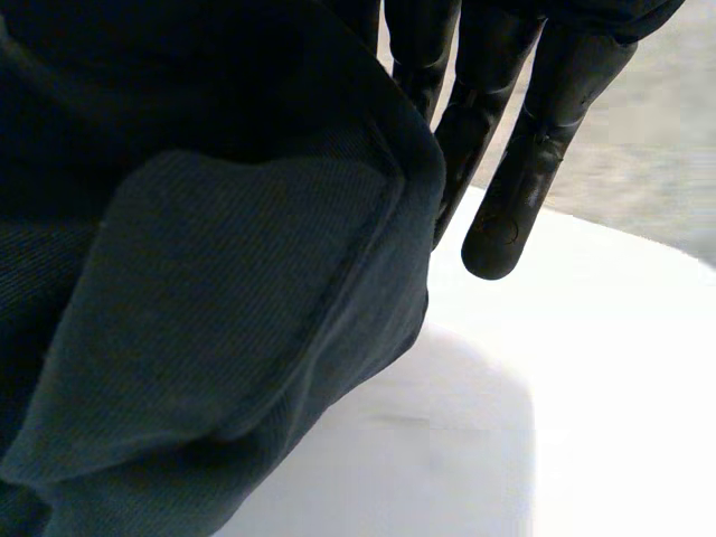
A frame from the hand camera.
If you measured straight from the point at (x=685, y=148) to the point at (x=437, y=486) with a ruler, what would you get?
45.1 cm
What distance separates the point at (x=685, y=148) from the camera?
42.3 cm
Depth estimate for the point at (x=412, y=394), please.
16.7 cm
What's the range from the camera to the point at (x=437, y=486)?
13.4 cm
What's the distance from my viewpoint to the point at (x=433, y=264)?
27.5 cm
